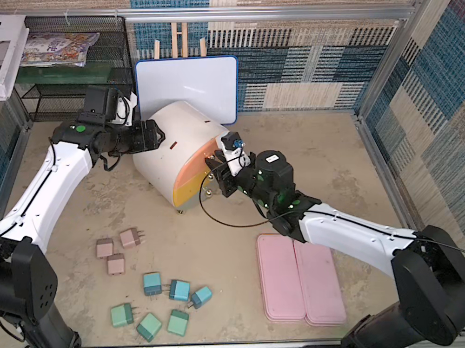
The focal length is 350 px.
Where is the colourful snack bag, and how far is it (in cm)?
(42, 48), 85.7 cm
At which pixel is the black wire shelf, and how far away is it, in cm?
(47, 93), 117.8 cm
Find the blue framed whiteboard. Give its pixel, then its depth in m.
(210, 85), 1.070 m
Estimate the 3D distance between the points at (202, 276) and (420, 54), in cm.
84.6
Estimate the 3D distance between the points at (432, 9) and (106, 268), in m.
1.07
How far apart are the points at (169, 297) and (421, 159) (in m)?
0.78
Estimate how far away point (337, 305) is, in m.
0.82
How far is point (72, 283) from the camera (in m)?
0.88
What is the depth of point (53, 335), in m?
0.58
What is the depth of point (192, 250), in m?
0.93
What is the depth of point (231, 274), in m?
0.88
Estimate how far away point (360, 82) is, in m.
1.18
